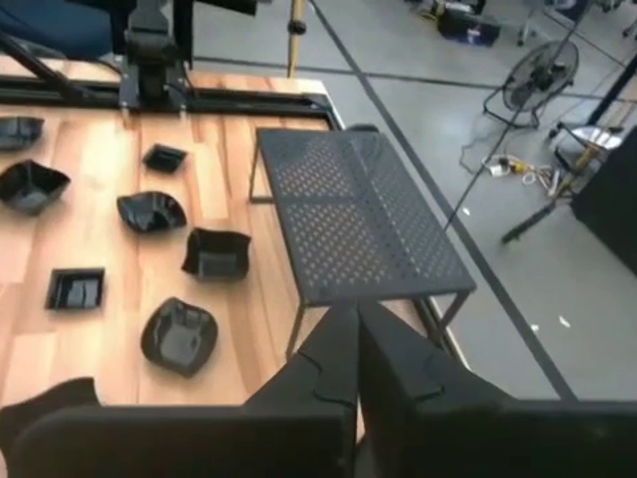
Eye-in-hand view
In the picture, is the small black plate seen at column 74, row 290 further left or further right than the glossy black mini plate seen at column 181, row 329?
left
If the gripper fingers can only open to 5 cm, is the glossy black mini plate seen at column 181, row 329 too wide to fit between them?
yes
